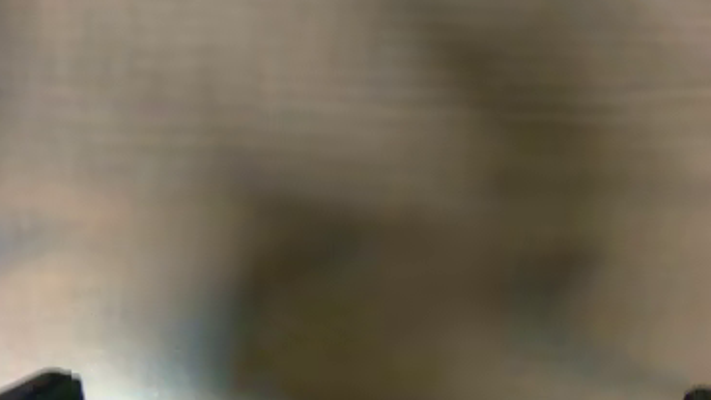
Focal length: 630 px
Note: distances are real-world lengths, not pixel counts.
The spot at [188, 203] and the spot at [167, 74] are 40 millimeters apart.
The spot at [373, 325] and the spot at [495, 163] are 62 millimeters apart.
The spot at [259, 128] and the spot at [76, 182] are 54 millimeters apart.
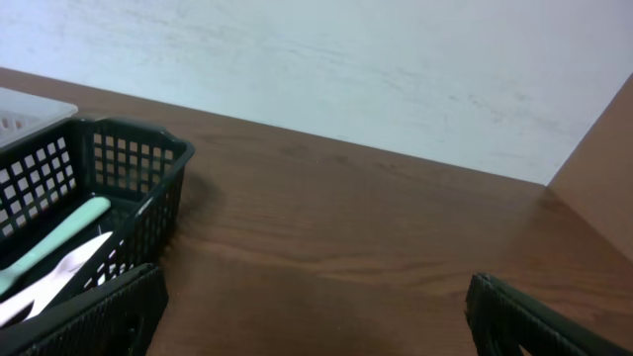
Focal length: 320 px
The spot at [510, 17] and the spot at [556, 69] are 134 millimeters apart.
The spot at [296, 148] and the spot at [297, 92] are 105 millimeters apart.
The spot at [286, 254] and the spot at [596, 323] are 354 millimeters apart.
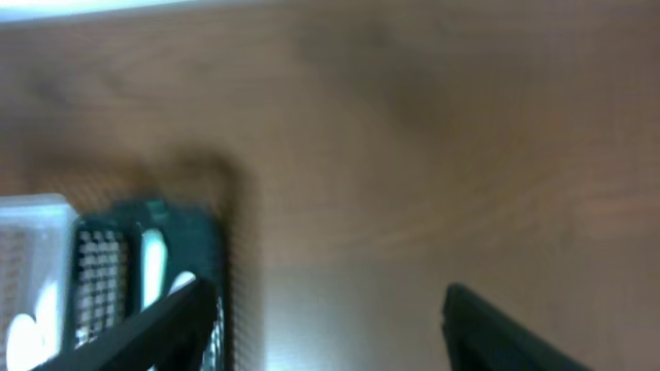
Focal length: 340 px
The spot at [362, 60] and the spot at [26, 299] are 466 millimeters apart.
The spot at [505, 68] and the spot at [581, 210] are 184 millimeters apart.
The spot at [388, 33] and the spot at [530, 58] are 174 millimeters apart.
